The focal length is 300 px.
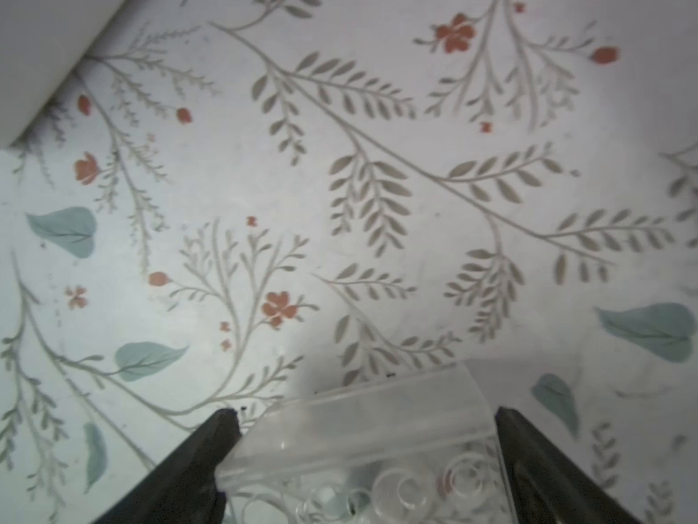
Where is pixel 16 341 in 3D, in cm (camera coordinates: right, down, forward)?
(-14.0, 3.1, 13.7)

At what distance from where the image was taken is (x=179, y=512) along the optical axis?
72 millimetres

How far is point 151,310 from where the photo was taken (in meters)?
0.127

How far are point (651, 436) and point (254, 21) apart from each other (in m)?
0.200

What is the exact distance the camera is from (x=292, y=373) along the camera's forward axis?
4.66 inches

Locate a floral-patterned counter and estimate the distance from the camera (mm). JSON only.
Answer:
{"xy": [405, 179], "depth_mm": 109}

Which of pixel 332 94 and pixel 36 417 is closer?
pixel 332 94

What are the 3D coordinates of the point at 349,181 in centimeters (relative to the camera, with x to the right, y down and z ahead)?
(0.0, -2.8, 11.2)

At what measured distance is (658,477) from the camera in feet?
0.324

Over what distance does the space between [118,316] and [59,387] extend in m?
0.039

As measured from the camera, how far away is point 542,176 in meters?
0.101

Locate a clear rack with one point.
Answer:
(359, 459)

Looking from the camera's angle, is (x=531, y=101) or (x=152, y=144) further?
(x=152, y=144)

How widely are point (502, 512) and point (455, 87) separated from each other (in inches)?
5.65

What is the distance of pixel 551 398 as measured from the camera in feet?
0.339

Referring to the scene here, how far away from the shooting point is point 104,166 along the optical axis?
128 mm

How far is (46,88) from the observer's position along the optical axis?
122mm

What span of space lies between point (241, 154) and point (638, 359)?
15.9 centimetres
